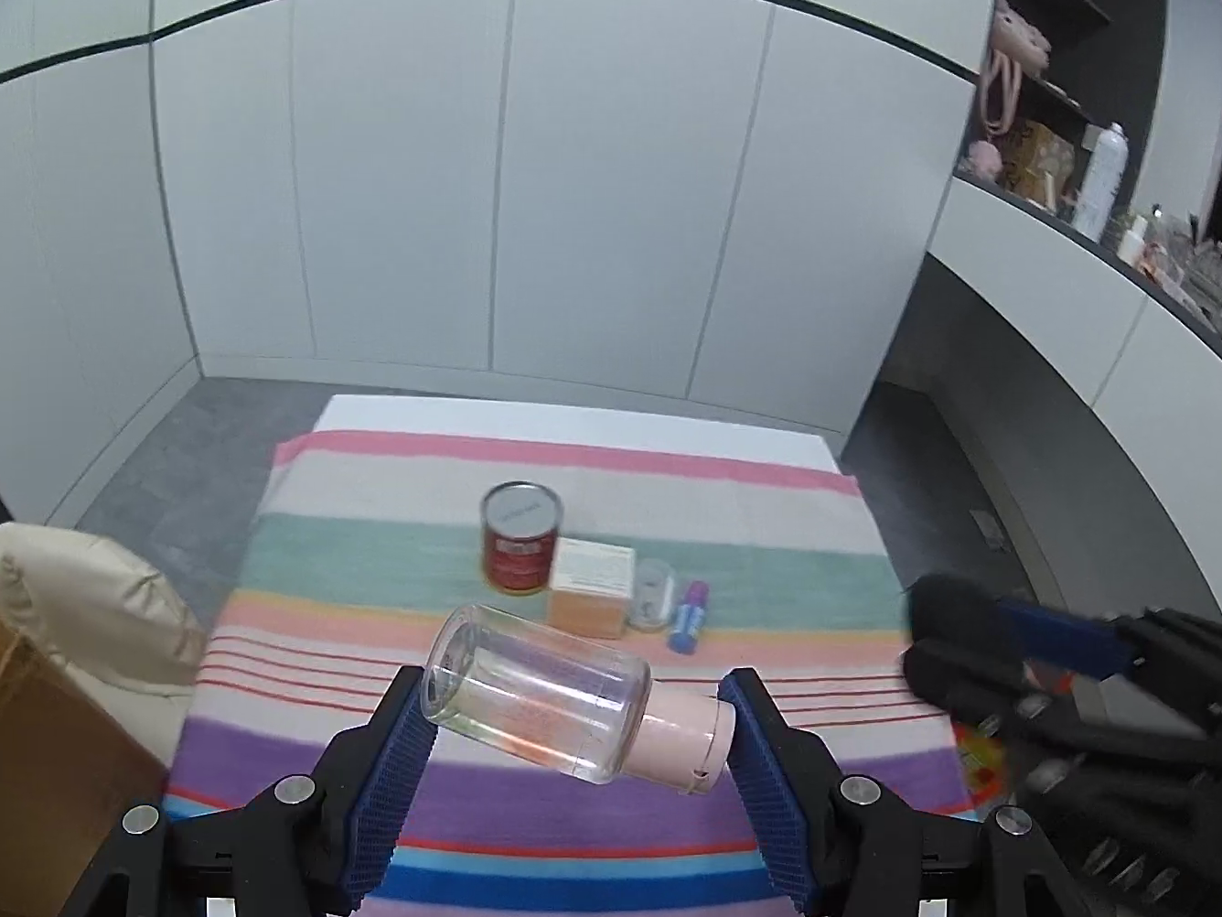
Q1. Of two statements, 'the striped cloth at column 366, row 534 is left of the centre' and 'the striped cloth at column 366, row 534 is right of the centre', which is true, the first or the second?
[a] the second [b] the first
A1. b

Q2. In the picture, is moving to the striped cloth at column 366, row 534 from the centre a move towards or away from the left edge?
[a] towards [b] away from
A2. a

